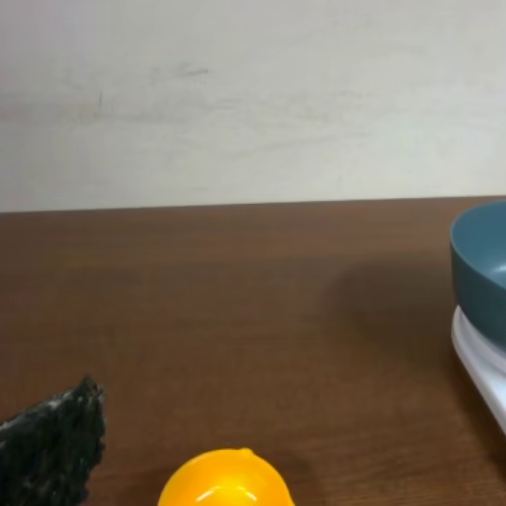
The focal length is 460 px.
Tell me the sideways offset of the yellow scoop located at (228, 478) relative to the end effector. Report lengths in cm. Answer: 4.9 cm to the left
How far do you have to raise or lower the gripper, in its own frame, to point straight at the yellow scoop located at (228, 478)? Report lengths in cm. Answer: 14.1 cm down
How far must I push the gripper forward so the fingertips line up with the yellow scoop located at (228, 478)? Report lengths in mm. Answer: 93 mm
